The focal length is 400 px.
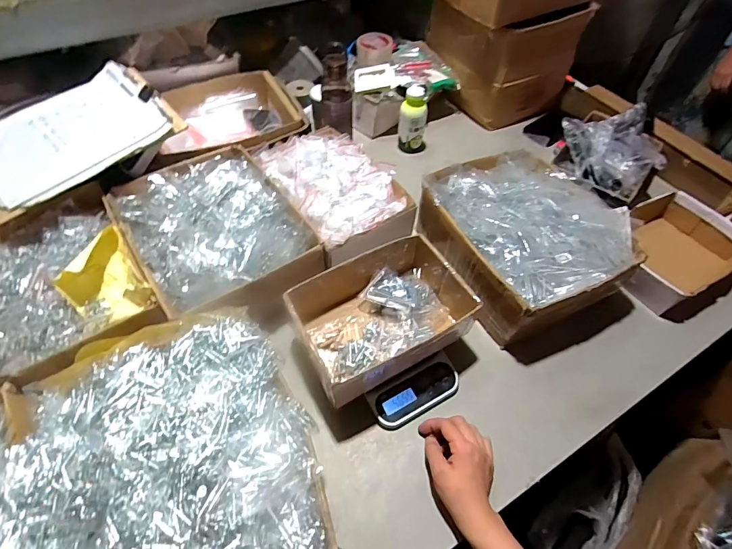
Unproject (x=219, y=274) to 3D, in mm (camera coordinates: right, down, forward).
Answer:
(-230, 0, 620)

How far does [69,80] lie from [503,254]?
953 mm

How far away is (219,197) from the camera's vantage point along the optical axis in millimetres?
679

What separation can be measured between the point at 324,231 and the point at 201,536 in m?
0.45

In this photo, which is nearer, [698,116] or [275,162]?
[275,162]

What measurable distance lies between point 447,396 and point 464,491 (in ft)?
0.47

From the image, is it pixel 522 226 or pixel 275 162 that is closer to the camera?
pixel 522 226

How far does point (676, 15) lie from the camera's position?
1.51 meters

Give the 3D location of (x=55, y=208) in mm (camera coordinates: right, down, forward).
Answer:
(-524, -111, 668)

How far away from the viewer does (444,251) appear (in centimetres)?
70.7

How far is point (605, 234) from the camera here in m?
0.65

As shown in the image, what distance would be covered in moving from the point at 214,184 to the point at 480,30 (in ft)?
2.27

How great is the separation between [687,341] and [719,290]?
118 millimetres

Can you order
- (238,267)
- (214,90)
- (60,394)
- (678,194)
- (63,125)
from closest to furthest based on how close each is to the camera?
(60,394)
(238,267)
(63,125)
(678,194)
(214,90)

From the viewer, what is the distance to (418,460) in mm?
548

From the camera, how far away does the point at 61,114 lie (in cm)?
70.4

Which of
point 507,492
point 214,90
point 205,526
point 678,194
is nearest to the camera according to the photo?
point 205,526

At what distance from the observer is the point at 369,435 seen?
1.874 feet

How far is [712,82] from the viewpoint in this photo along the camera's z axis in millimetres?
1225

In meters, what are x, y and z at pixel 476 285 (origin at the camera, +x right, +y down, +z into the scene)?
(0.183, 0.018, 0.658)

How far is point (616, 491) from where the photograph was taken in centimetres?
78.4

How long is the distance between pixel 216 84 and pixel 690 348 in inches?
42.00
